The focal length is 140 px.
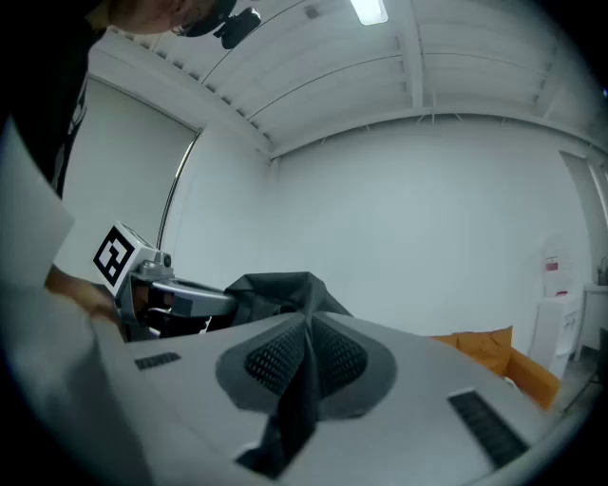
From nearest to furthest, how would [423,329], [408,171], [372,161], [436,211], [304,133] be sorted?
[423,329] → [436,211] → [408,171] → [372,161] → [304,133]

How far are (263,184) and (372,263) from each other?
64.99 inches

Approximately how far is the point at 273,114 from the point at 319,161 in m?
0.84

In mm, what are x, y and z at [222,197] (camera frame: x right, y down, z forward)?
(-882, -449, 1312)

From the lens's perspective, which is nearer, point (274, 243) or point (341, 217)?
point (341, 217)

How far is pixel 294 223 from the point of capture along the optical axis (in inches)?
62.43

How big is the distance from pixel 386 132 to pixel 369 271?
151.2cm

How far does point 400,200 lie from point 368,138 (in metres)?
0.87

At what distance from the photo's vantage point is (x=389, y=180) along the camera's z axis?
1.16 meters

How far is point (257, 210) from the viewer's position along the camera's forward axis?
171.3 centimetres

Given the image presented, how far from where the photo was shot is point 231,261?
1347 millimetres

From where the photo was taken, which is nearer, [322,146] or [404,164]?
[404,164]

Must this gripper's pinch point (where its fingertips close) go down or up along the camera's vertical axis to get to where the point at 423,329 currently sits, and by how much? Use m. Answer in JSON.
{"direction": "down", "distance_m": 0.612}

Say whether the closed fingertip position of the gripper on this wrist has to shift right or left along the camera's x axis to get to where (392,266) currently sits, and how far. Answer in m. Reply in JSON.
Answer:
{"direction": "right", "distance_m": 0.671}

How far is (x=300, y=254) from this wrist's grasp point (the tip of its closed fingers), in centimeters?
136.1

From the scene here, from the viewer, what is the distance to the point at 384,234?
1108mm

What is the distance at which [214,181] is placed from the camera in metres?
1.23

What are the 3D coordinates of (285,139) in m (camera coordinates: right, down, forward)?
(-0.325, -1.447, 1.755)

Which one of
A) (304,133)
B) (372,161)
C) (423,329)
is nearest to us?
(423,329)

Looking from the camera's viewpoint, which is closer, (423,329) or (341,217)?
(423,329)

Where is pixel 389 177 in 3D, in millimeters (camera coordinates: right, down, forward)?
(753, -604, 1172)

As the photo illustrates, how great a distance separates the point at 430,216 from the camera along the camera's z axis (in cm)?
93.9

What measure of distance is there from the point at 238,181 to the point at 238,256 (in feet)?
2.81

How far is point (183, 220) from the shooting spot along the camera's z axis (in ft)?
3.22

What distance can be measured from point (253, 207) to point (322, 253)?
1.01 metres

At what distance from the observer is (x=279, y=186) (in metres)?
1.85

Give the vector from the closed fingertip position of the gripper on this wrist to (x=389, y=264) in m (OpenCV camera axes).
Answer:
(0.647, 0.129, 0.938)
